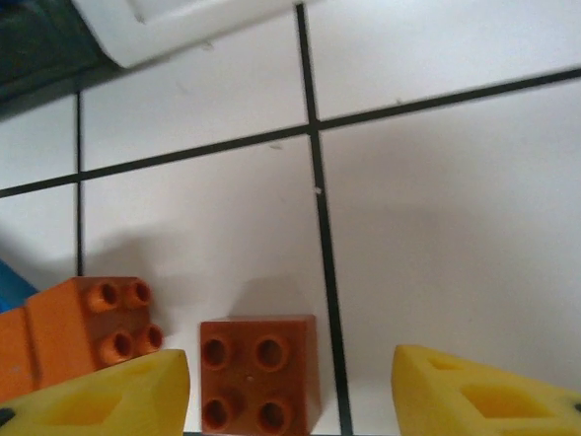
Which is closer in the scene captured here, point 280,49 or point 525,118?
point 525,118

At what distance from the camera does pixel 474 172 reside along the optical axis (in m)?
0.117

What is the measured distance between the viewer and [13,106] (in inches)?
5.91

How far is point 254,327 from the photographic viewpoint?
106 mm

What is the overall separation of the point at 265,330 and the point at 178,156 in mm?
77

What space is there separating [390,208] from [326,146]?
0.030 meters

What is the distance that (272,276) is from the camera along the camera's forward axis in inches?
5.10

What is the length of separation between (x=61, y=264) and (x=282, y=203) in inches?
3.78

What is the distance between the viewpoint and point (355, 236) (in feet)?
0.407

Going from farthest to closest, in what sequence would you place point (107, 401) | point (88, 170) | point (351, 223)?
point (88, 170)
point (351, 223)
point (107, 401)

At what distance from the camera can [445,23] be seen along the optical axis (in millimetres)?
126

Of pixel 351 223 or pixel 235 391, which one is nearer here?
pixel 235 391

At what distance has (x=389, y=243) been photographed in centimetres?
12.1

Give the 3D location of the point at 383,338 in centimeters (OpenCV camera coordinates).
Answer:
(2.8, 3.6, 11.7)

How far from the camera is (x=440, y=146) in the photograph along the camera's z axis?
121 mm

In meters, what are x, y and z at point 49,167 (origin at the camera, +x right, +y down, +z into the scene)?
(-0.103, -0.022, 0.164)

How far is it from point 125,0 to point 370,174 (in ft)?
0.294

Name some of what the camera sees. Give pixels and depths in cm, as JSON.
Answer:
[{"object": "orange-brown brick", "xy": [258, 377], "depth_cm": 10.3}]
